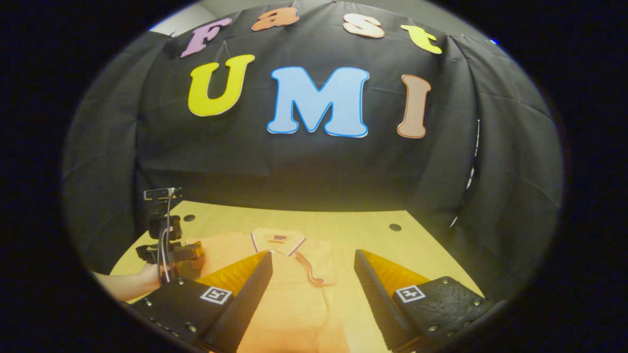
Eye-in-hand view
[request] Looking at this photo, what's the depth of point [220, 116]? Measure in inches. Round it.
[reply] ~22 inches
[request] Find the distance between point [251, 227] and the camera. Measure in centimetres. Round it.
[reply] ~56 centimetres
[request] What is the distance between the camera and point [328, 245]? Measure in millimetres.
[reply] ~478 millimetres
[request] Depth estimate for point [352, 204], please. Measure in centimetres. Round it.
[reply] ~71 centimetres
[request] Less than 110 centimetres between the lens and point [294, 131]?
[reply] yes
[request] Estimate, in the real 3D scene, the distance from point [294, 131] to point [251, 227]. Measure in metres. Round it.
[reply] ~0.42 metres
